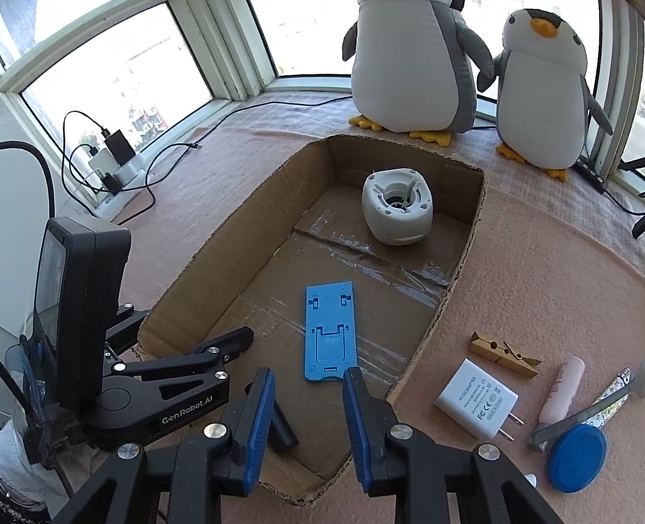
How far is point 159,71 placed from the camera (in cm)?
46.3

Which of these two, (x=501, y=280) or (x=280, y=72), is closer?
(x=501, y=280)

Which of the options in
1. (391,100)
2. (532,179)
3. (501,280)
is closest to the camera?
(501,280)

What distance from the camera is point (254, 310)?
236 mm

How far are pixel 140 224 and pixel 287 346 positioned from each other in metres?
0.328

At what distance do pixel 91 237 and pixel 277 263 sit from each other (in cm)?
18.6

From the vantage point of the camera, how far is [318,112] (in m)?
0.465

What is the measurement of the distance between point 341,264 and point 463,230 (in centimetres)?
11.6

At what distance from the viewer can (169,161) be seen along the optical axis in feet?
1.605

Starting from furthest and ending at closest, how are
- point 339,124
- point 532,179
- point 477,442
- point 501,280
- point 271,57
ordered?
1. point 271,57
2. point 339,124
3. point 532,179
4. point 501,280
5. point 477,442

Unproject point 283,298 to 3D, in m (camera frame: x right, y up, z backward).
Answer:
(-0.033, -0.030, -0.241)

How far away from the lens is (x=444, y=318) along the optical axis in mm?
205

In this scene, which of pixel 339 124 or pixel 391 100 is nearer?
pixel 391 100

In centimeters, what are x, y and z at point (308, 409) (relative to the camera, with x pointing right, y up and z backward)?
(-0.9, -9.9, -18.0)

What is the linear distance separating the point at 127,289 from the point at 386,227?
0.305 metres

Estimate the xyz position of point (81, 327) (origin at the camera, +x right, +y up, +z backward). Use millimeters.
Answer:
(-95, -22, -84)

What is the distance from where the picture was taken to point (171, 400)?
0.117 m

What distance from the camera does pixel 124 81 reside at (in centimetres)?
41.2

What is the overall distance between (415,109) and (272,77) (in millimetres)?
423

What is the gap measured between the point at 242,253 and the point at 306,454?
0.550 feet

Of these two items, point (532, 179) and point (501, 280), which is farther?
point (532, 179)

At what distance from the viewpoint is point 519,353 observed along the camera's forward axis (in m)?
0.164

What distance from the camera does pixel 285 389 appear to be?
7.51 inches
